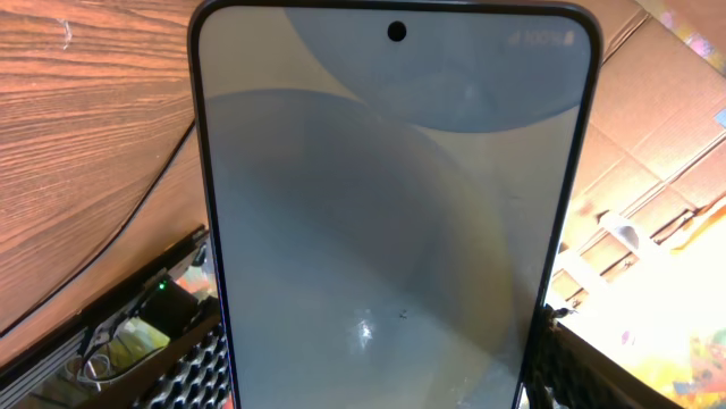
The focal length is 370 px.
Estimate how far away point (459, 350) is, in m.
0.09
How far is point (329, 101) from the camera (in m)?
0.07
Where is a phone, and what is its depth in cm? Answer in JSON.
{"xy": [391, 113], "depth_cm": 7.4}
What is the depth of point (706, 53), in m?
0.73
